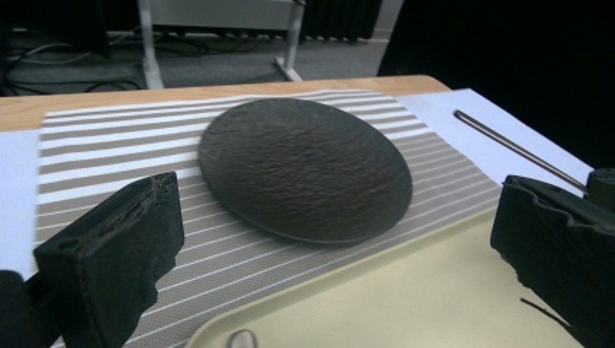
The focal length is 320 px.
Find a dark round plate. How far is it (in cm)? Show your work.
Location: (305, 166)
Edges: (199, 144), (411, 197)
Apparent size = √((411 - 199)² + (197 - 144)²) = 219 px
Actual size ≈ 20.3 cm
Distance from the camera = focal length · actual size / apparent size = 320 · 20.3 / 219 = 29.7 cm
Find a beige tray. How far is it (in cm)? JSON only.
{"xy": [406, 297], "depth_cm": 23.9}
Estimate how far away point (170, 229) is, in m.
0.084
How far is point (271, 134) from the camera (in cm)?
34.2
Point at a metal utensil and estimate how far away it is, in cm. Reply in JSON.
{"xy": [509, 145], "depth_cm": 46.4}
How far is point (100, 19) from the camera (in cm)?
129.2
